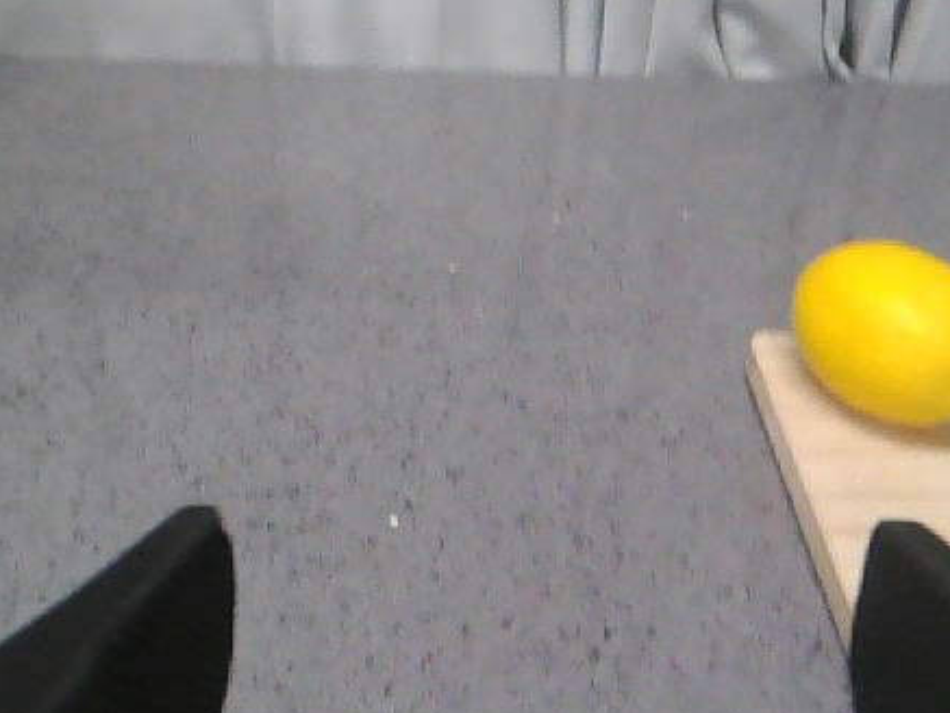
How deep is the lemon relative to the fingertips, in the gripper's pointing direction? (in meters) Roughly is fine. 0.26
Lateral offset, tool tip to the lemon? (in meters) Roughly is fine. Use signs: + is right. 0.13
